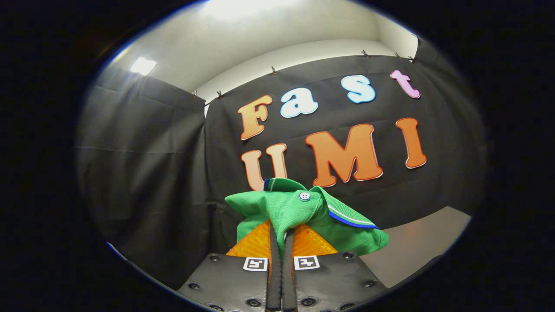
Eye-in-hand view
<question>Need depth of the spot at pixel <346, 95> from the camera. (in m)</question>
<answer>0.788 metres, roughly.</answer>
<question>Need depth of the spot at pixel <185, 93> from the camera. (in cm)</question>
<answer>Estimated at 107.3 centimetres.</answer>
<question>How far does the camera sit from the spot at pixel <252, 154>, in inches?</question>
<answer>About 38.1 inches.</answer>
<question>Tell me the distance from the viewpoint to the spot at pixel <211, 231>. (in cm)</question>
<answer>82.3 centimetres, roughly.</answer>
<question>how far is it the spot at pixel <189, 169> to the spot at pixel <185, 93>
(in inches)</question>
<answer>approx 37.1 inches</answer>
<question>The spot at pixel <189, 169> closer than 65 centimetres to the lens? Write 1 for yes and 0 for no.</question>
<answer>0</answer>
